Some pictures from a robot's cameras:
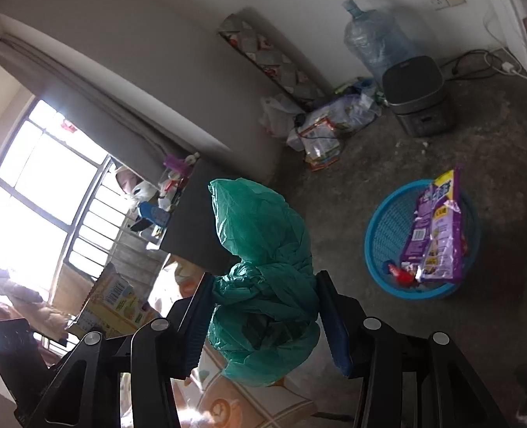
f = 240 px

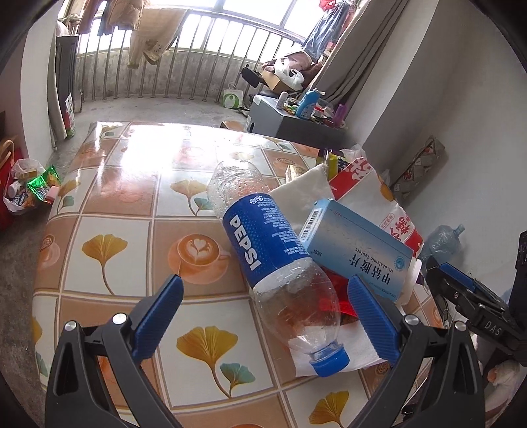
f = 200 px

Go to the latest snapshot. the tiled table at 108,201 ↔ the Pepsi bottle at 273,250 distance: 215 millimetres
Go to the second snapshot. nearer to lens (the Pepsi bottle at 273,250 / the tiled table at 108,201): the Pepsi bottle
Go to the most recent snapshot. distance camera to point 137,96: 1597 millimetres
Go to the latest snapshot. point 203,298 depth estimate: 178 millimetres
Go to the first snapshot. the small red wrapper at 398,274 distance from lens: 399 millimetres
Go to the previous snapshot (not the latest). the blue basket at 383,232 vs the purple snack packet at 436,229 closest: the purple snack packet
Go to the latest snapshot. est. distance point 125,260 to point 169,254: 49 millimetres
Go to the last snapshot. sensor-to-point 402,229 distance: 245 millimetres
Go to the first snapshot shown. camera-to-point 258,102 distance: 1374 millimetres
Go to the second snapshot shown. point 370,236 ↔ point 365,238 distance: 8 millimetres
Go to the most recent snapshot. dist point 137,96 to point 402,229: 2509 millimetres
